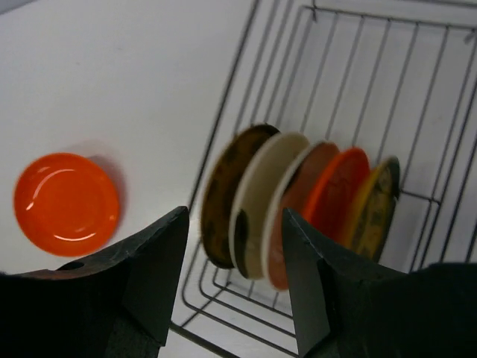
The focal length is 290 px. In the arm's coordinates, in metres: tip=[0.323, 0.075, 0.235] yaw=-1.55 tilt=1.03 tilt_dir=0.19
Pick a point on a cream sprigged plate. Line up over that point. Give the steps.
Cream sprigged plate: at (264, 173)
Spot straight below the gripper: (265, 215)
Error right in the picture ~ -0.003 m
Error up in the picture ~ 0.033 m
Picture right, in the arm's axes = (cos(yaw), sin(yaw)) = (cos(-1.55), sin(-1.55)) = (0.021, -1.000)
Picture up, in the arm's axes = (-sin(yaw), cos(yaw)) = (1.000, 0.021)
Move = error right * picture right + error up * picture up = -0.003 * (0.021, -1.000) + 0.033 * (1.000, 0.021) = (0.033, 0.004) m
Goal = tip + move = (0.323, 0.075) + (0.033, 0.004) = (0.356, 0.079) m
Distance to move = sqrt(0.033**2 + 0.004**2) = 0.033 m
Already lined up (within 0.02 m)? 0.033 >= 0.02, so no
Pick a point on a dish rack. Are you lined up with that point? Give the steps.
Dish rack: at (376, 78)
Spot straight below the gripper: (265, 215)
Error right in the picture ~ 0.105 m
Error up in the picture ~ 0.163 m
Picture right, in the arm's axes = (cos(yaw), sin(yaw)) = (cos(-1.55), sin(-1.55)) = (0.021, -1.000)
Picture up, in the arm's axes = (-sin(yaw), cos(yaw)) = (1.000, 0.021)
Move = error right * picture right + error up * picture up = 0.105 * (0.021, -1.000) + 0.163 * (1.000, 0.021) = (0.165, -0.102) m
Goal = tip + move = (0.323, 0.075) + (0.165, -0.102) = (0.488, -0.027) m
Distance to move = sqrt(0.165**2 + (-0.102)**2) = 0.194 m
Lined up (within 0.02 m)? 0.194 >= 0.02, so no
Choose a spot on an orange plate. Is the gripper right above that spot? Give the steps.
Orange plate: at (65, 199)
Spot straight below the gripper: (265, 215)
Error right in the picture ~ -0.336 m
Error up in the picture ~ 0.022 m
Picture right, in the arm's axes = (cos(yaw), sin(yaw)) = (cos(-1.55), sin(-1.55)) = (0.021, -1.000)
Picture up, in the arm's axes = (-sin(yaw), cos(yaw)) = (1.000, 0.021)
Move = error right * picture right + error up * picture up = -0.336 * (0.021, -1.000) + 0.022 * (1.000, 0.021) = (0.015, 0.336) m
Goal = tip + move = (0.323, 0.075) + (0.015, 0.336) = (0.338, 0.411) m
Distance to move = sqrt(0.015**2 + 0.336**2) = 0.336 m
Lined up (within 0.02 m)? 0.336 >= 0.02, so no
